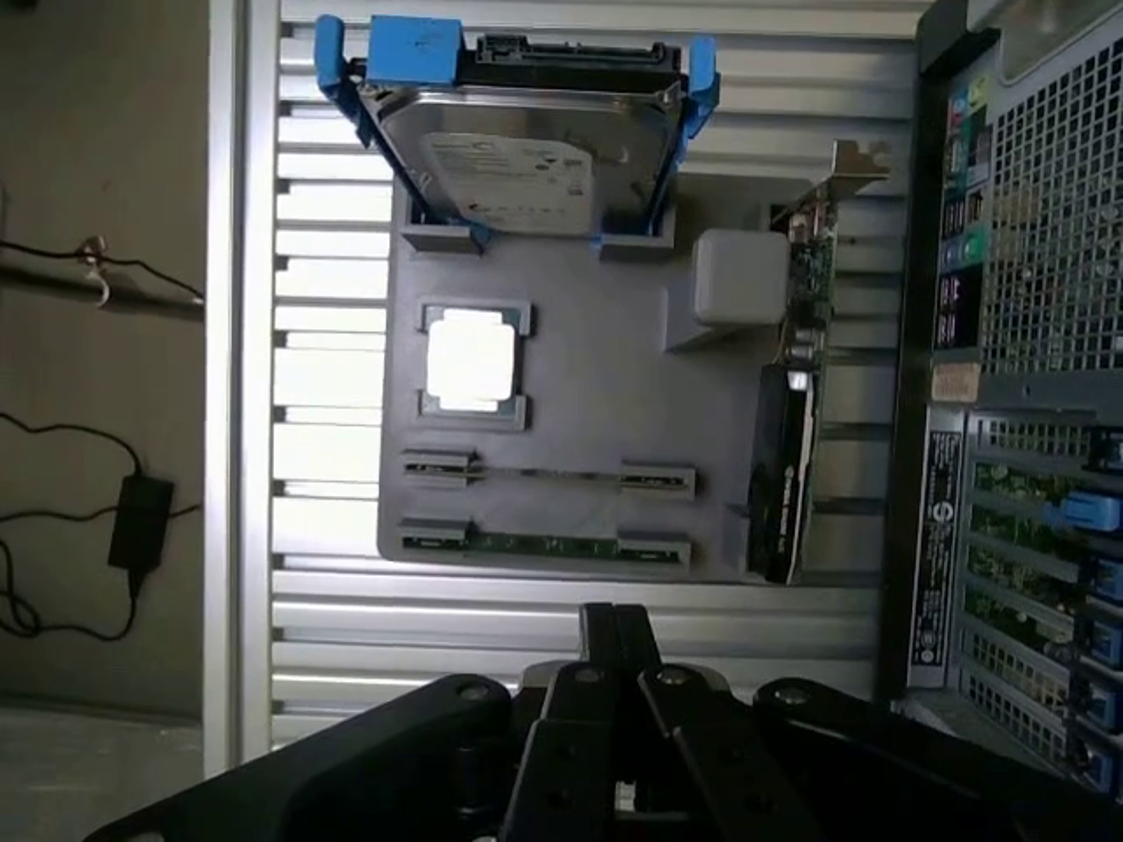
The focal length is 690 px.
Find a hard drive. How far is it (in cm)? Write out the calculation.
Position in the image: (513, 135)
Endpoints: (348, 116), (686, 141)
Apparent size = sqrt((686 - 348)**2 + (141 - 116)**2) = 339 px
Actual size ~ 11.1 cm
Distance from the camera = focal length * actual size / apparent size = 690 * 11.1 / 339 = 22.6 cm
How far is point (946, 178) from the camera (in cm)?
32.6
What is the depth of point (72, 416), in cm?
118.6
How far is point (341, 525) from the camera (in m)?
0.367
